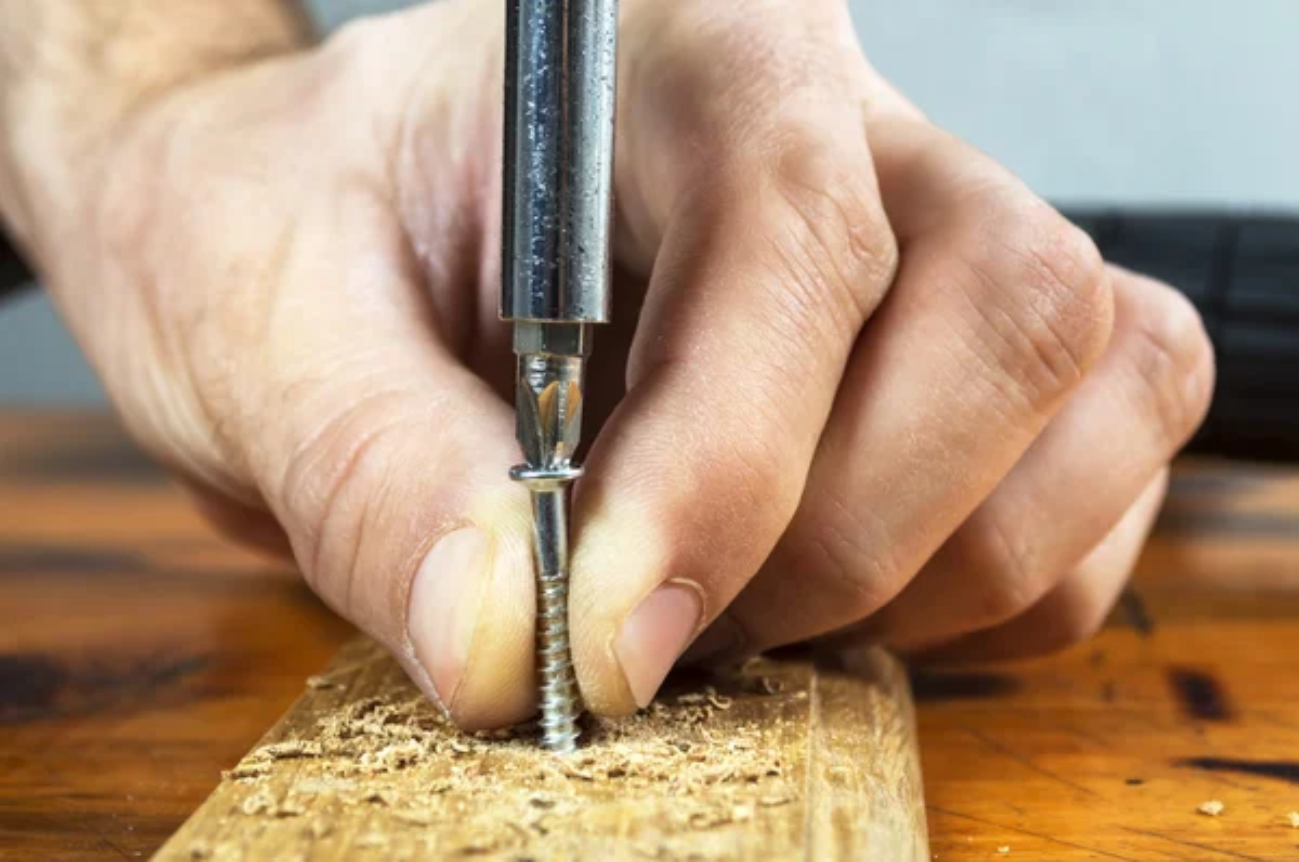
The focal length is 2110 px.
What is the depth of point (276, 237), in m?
0.265
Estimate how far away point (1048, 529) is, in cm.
26.7
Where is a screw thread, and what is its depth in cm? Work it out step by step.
Location: (557, 668)
Edges: (550, 577), (561, 752)
Apparent size = sqrt((561 - 550)**2 + (752 - 577)**2) = 175 px
True size ~ 1.8 cm
Distance from the camera = focal length * true size / apparent size = 2110 * 1.8 / 175 = 21.7 cm
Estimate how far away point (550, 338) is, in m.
0.205
